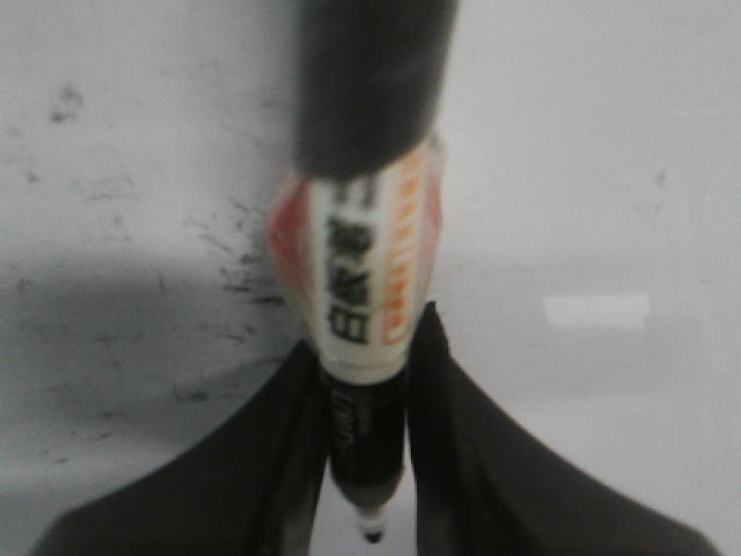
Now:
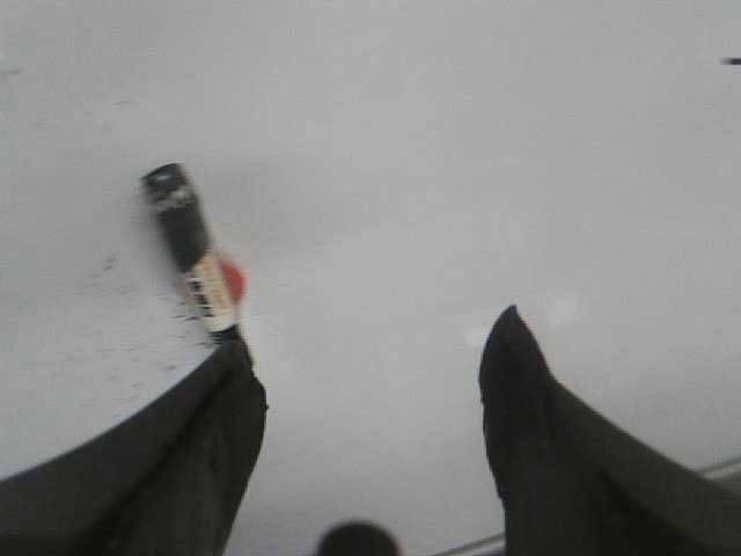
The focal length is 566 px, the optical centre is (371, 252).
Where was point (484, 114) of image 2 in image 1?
out of view
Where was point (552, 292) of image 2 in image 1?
out of view
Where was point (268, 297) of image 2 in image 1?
[464, 293]
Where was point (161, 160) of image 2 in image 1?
out of view
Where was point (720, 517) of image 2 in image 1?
on the gripper
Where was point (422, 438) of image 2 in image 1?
out of view
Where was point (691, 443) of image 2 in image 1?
out of view
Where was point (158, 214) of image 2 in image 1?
out of view
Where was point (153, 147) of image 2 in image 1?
out of view
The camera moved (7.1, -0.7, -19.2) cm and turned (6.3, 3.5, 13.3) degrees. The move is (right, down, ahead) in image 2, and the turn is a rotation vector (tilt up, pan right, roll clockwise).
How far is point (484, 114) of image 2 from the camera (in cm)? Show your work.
Same point in image 1: out of view, so can't triangulate
Depth by eye ≈ 28.7 cm
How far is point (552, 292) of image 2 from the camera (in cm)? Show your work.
Same point in image 1: out of view, so can't triangulate
Depth by eye ≈ 34.1 cm
